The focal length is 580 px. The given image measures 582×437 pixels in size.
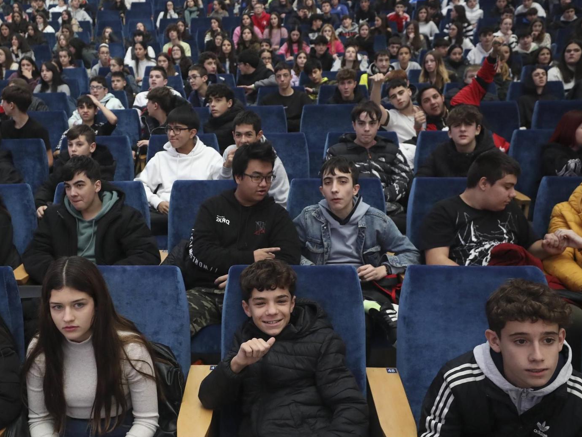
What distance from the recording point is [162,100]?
3823mm

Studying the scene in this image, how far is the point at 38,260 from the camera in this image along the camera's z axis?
219 cm

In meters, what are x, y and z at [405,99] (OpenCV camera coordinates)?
(0.71, -0.74, 3.75)

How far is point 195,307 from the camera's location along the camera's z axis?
6.76 feet

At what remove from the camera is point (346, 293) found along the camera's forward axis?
5.65 feet

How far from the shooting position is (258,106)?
4167mm

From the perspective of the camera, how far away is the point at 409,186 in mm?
3162

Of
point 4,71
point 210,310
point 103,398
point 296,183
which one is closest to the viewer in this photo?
point 103,398

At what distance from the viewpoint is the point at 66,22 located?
8015 mm

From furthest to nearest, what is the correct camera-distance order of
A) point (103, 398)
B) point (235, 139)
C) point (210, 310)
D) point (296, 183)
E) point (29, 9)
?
point (29, 9), point (235, 139), point (296, 183), point (210, 310), point (103, 398)

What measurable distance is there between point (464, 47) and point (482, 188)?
17.3 feet

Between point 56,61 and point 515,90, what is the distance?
4.29 meters

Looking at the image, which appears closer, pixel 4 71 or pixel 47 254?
pixel 47 254

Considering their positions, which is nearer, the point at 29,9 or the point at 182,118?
the point at 182,118

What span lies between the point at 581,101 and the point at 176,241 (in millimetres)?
2929

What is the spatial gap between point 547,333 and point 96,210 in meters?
1.68

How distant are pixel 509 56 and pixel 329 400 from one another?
538cm

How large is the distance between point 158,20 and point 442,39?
4.24 metres

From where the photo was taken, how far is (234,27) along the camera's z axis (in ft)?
26.5

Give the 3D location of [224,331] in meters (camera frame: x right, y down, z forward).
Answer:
(-0.19, 0.33, 1.69)

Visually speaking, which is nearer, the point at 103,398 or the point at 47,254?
the point at 103,398

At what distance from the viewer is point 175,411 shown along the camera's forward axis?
5.00ft

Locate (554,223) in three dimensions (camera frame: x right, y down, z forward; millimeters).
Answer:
(1017, 21, 2369)
